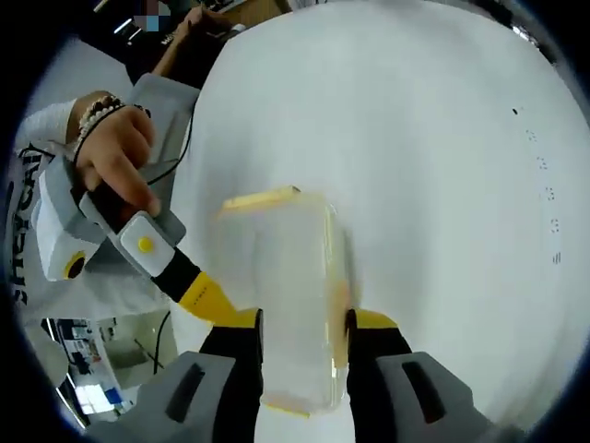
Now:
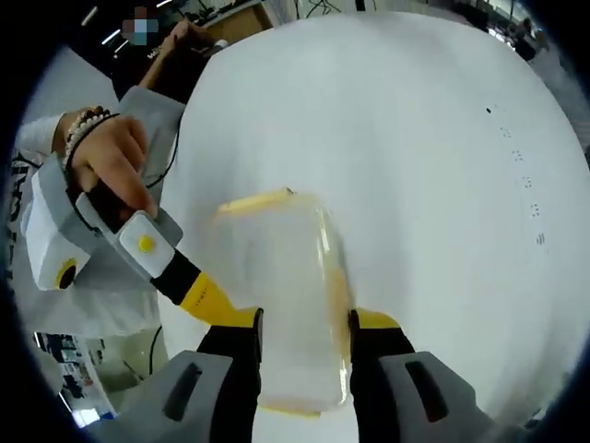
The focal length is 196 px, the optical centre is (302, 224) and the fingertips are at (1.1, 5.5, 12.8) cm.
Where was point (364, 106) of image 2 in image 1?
[382, 98]
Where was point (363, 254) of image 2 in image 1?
[373, 254]
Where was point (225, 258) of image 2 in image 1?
[230, 255]
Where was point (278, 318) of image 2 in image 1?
[279, 319]
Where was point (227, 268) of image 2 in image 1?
[232, 264]
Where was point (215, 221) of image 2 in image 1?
[219, 217]
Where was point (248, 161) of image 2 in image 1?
[259, 153]
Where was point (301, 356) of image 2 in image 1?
[299, 355]
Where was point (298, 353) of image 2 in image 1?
[296, 352]
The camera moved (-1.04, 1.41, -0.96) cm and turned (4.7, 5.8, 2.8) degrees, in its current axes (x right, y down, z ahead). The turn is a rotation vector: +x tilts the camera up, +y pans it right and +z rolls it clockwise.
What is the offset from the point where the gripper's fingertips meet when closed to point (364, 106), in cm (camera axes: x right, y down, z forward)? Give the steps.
Match in image 1: (382, 98)
Lens distortion: too large to triangulate
Estimated depth ≈ 21.6 cm
Right of the camera ≈ 8.2 cm
Down from the camera ≈ -15.6 cm
From the fingertips = (right, down, depth) - fingertips = (8.2, -15.6, 21.6) - (1.1, 5.5, 12.8) = (7.1, -21.1, 8.8) cm
Between the fingers? no
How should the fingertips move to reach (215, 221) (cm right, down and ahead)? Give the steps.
Match in image 1: (219, 217)
Lens distortion: too large to triangulate
Estimated depth ≈ 23.6 cm
Right of the camera ≈ -11.4 cm
Down from the camera ≈ -0.4 cm
From the fingertips = (right, down, depth) - fingertips = (-11.4, -0.4, 23.6) - (1.1, 5.5, 12.8) = (-12.5, -5.9, 10.8) cm
Between the fingers? no
